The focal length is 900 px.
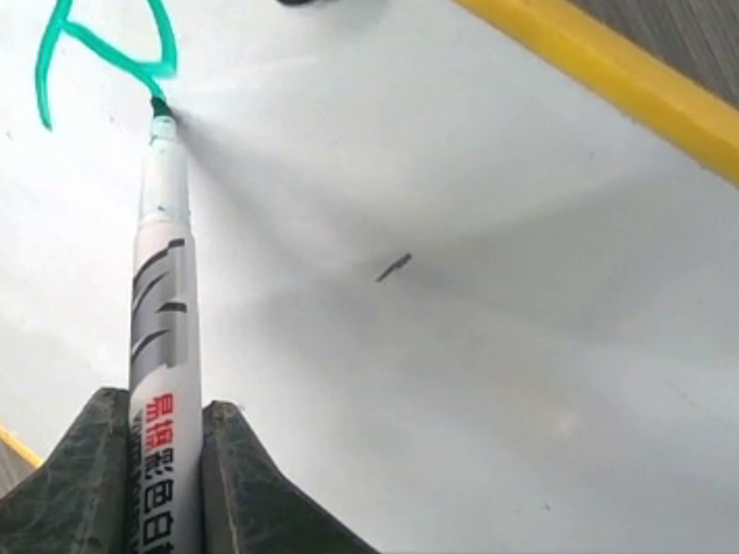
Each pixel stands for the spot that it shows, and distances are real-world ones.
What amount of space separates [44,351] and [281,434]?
0.088 meters

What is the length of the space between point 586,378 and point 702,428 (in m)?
0.018

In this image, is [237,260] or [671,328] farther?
[237,260]

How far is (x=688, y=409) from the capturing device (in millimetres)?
152

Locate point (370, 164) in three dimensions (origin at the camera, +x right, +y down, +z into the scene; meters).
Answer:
(0.000, -0.018, 0.151)

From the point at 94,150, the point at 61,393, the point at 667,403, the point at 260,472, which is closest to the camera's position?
the point at 260,472

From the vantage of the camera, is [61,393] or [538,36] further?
[61,393]

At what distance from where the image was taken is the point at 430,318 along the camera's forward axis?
167 mm

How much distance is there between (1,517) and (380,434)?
11.8 centimetres

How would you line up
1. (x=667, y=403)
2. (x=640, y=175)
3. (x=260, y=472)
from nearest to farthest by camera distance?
(x=260, y=472) → (x=640, y=175) → (x=667, y=403)

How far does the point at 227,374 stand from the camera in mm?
214

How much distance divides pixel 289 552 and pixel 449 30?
0.249ft

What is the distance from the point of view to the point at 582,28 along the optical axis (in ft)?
0.398

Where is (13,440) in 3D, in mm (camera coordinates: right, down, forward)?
(-136, 63, 324)

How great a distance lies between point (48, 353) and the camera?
25.8 cm

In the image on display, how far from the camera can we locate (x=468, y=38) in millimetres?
127

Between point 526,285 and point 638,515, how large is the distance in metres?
0.053

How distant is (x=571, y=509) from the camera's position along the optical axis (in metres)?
0.182

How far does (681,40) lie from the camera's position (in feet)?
1.141

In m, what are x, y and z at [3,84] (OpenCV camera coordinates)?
(-0.078, -0.042, 0.184)

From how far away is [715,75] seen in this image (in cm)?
34.8

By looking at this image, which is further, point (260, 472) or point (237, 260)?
point (237, 260)

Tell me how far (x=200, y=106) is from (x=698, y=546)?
0.387ft
